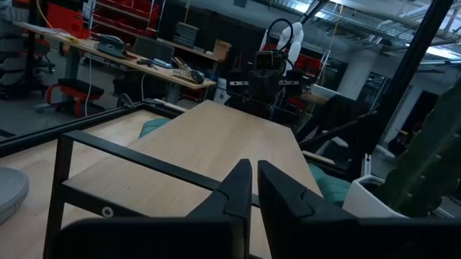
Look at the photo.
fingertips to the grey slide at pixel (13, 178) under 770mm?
Yes
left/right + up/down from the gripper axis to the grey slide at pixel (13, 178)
Left 287mm, then down 101mm
